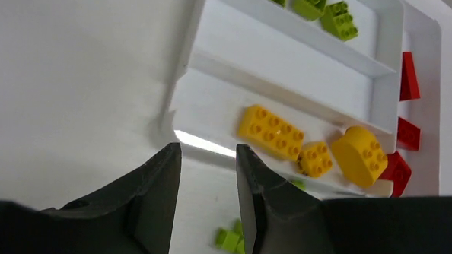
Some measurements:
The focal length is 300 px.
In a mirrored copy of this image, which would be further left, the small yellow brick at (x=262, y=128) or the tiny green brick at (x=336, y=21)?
the tiny green brick

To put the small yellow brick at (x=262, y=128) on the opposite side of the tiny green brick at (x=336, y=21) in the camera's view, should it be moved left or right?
right

